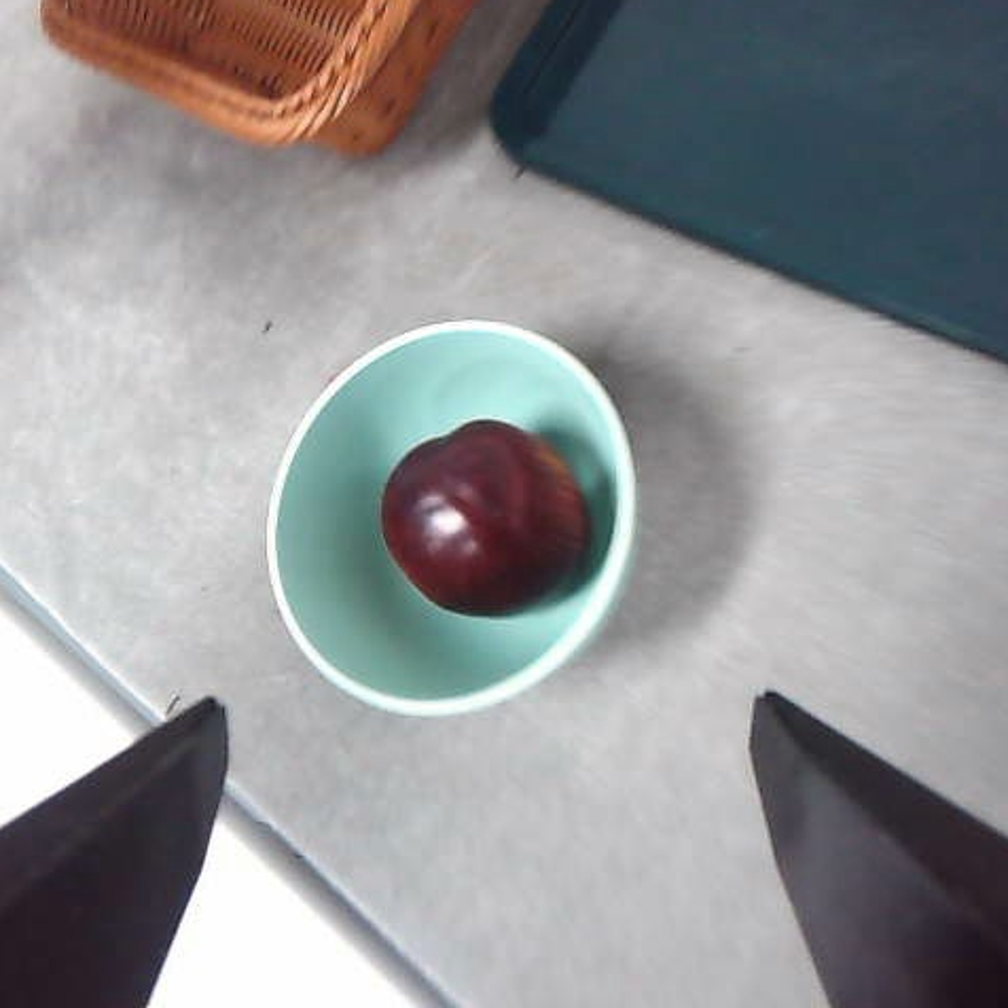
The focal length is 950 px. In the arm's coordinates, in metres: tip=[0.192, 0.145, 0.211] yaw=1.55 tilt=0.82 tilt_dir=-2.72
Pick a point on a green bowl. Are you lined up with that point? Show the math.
Green bowl: pixel (325, 562)
Where the gripper would land, going straight down: (751, 798)
Gap right in the image: about -0.118 m
Gap up in the image: about 0.071 m
Image right, in the arm's axes = (cos(yaw), sin(yaw)) = (cos(1.55), sin(1.55)) = (0.021, 1.000)
Image up, in the arm's axes = (-sin(yaw), cos(yaw)) = (-1.000, 0.021)
Move = gap right * image right + gap up * image up = -0.118 * (0.021, 1.000) + 0.071 * (-1.000, 0.021) = (-0.073, -0.117) m
Target = tip + move = (0.192, 0.145) + (-0.073, -0.117) = (0.119, 0.028) m
Length of the move = sqrt((-0.073)^2 + (-0.117)^2) = 0.138 m
Lined up (within 0.02 m)? 0.138 >= 0.02, so no
